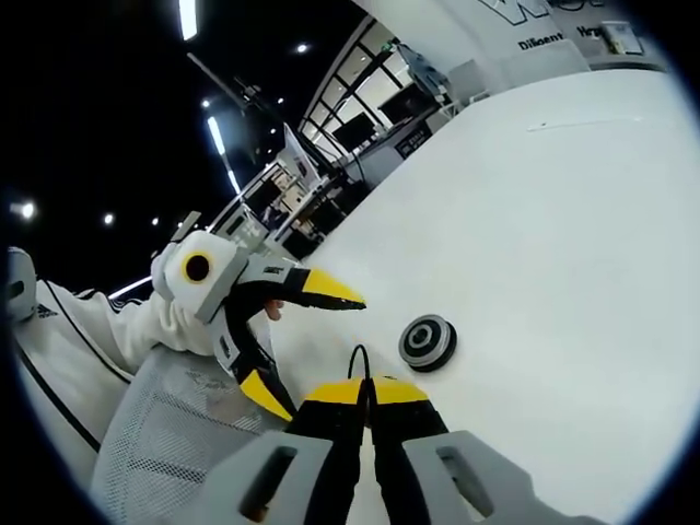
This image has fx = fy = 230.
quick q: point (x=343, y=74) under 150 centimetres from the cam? no
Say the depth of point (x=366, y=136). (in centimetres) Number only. 251
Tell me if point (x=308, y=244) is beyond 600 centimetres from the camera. no
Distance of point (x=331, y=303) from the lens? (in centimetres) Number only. 16
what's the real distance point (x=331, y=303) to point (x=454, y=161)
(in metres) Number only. 0.41
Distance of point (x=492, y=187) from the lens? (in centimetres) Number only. 26
